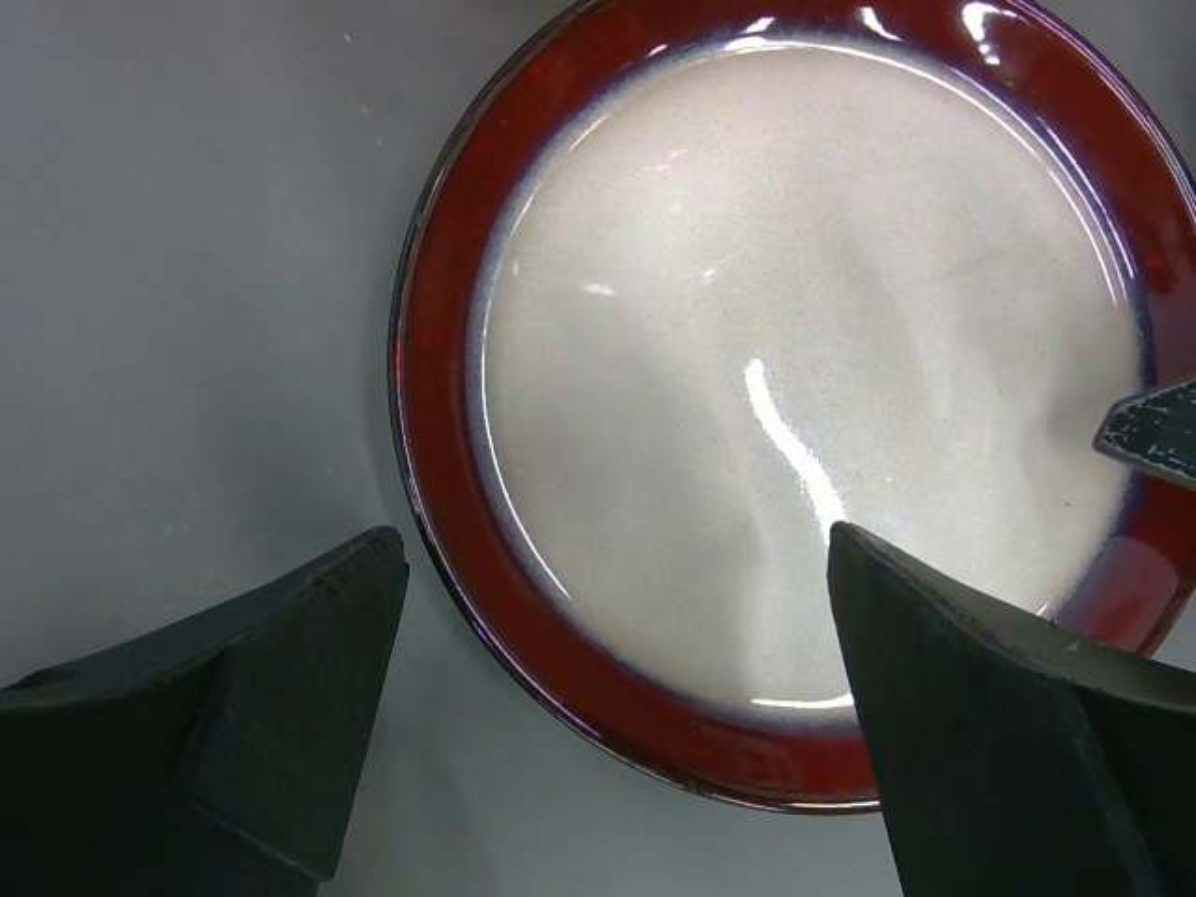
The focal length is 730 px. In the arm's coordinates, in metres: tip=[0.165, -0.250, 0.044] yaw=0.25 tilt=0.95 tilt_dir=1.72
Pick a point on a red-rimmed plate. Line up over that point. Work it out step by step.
Red-rimmed plate: pixel (1006, 47)
Where the gripper would land: (600, 538)
Error right in the picture ≈ 0.100 m
Error up in the picture ≈ 0.121 m
Picture right, in the arm's axes = (cos(yaw), sin(yaw)) = (cos(0.25), sin(0.25)) = (0.969, 0.247)
Picture up, in the arm's axes = (-sin(yaw), cos(yaw)) = (-0.247, 0.969)
Move = error right × picture right + error up × picture up = 0.100 × (0.969, 0.247) + 0.121 × (-0.247, 0.969) = (0.067, 0.142) m
New position = tip + move = (0.165, -0.250) + (0.067, 0.142) = (0.232, -0.108) m
Distance to move = √(0.067² + 0.142²) = 0.157 m
Lined up to begin with (within 0.02 m)? 0.157 ≥ 0.02, so no
